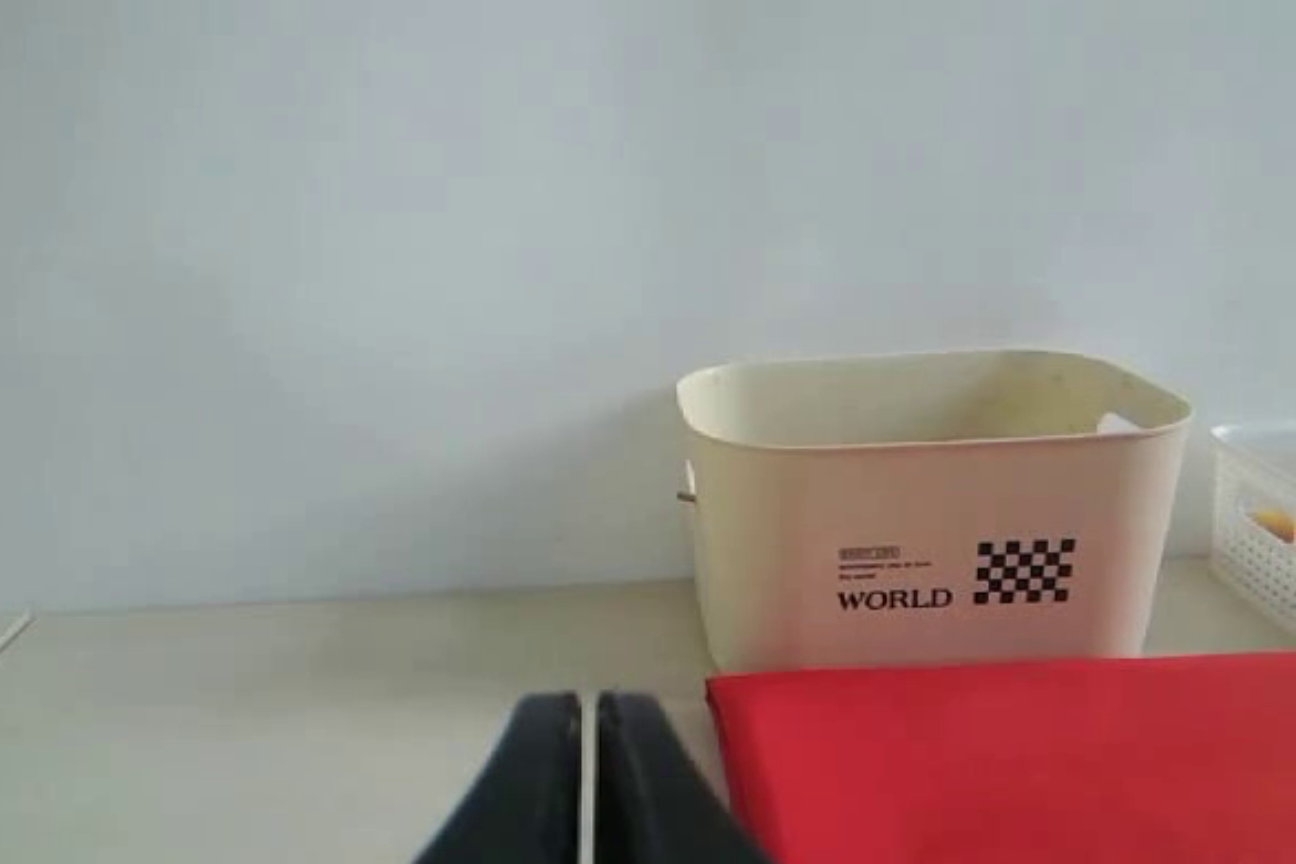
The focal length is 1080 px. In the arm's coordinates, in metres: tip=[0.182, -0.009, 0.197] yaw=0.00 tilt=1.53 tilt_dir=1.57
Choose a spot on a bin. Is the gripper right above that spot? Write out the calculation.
Bin: at (901, 509)
Going straight down, the gripper lands: below the picture
Offset right in the picture ≈ 0.144 m
Offset up in the picture ≈ 0.384 m
Picture right, in the arm's axes = (cos(yaw), sin(yaw)) = (cos(0.00), sin(0.00)) = (1.000, 0.000)
Picture up, in the arm's axes = (-sin(yaw), cos(yaw)) = (0.000, 1.000)
Move = offset right · picture right + offset up · picture up = 0.144 · (1.000, 0.000) + 0.384 · (0.000, 1.000) = (0.144, 0.384) m
Target = tip + move = (0.182, -0.009) + (0.144, 0.384) = (0.326, 0.375) m
Distance to move = √(0.144² + 0.384²) = 0.410 m
Lined up (within 0.02 m)? 0.410 ≥ 0.02, so no
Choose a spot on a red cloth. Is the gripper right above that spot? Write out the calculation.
Red cloth: at (1058, 840)
Going straight down, the gripper lands: below the picture
Offset right in the picture ≈ 0.172 m
Offset up in the picture ≈ 0.245 m
Picture right, in the arm's axes = (cos(yaw), sin(yaw)) = (cos(0.00), sin(0.00)) = (1.000, 0.000)
Picture up, in the arm's axes = (-sin(yaw), cos(yaw)) = (0.000, 1.000)
Move = offset right · picture right + offset up · picture up = 0.172 · (1.000, 0.000) + 0.245 · (0.000, 1.000) = (0.172, 0.245) m
Target = tip + move = (0.182, -0.009) + (0.172, 0.245) = (0.354, 0.236) m
Distance to move = √(0.172² + 0.245²) = 0.299 m
Lined up (within 0.02 m)? 0.299 ≥ 0.02, so no
